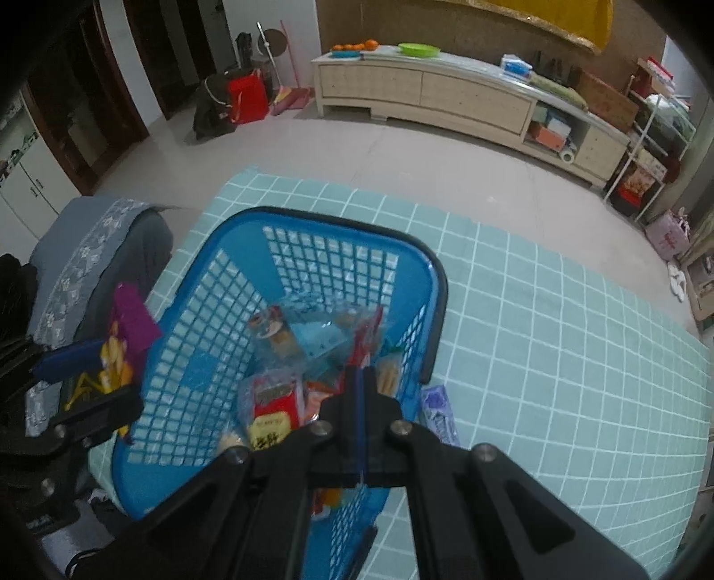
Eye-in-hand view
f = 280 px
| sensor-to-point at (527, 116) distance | 34.3 inches. |
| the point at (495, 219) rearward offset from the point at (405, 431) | 32.0 inches. |
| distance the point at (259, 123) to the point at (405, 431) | 69.5 inches. |
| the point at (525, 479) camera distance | 2.0 inches. |
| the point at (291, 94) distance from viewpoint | 53.0 inches. |
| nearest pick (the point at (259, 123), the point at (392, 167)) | The point at (392, 167). |
